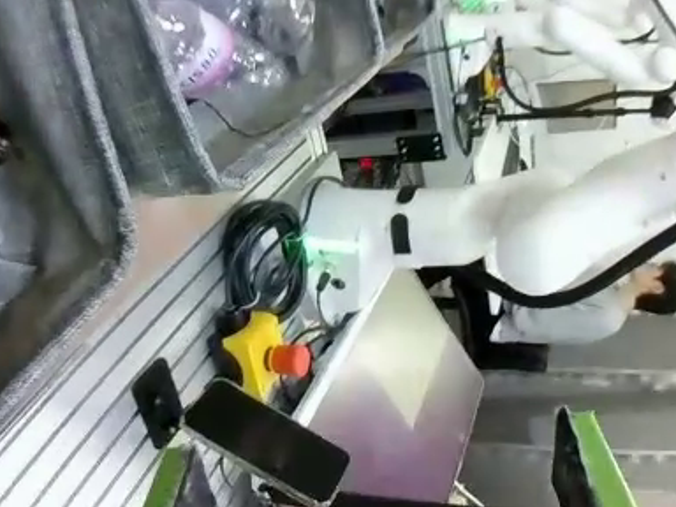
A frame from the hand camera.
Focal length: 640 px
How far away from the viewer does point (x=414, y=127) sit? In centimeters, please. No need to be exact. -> 208 cm
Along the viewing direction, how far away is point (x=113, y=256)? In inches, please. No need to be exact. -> 12 in
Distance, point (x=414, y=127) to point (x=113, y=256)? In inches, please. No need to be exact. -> 73 in
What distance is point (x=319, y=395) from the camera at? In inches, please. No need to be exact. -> 35 in
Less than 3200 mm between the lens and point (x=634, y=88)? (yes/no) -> yes
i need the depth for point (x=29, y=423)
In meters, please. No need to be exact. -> 0.48 m
